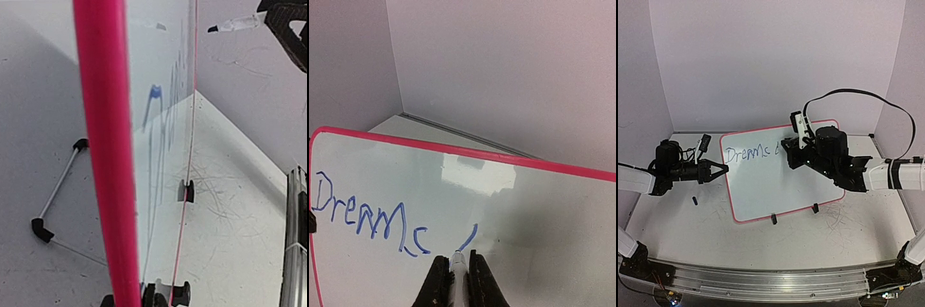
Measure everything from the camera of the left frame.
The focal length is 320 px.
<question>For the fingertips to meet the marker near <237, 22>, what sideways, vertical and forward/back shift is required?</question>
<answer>right by 6.8 cm, up by 7.4 cm and forward by 15.4 cm</answer>
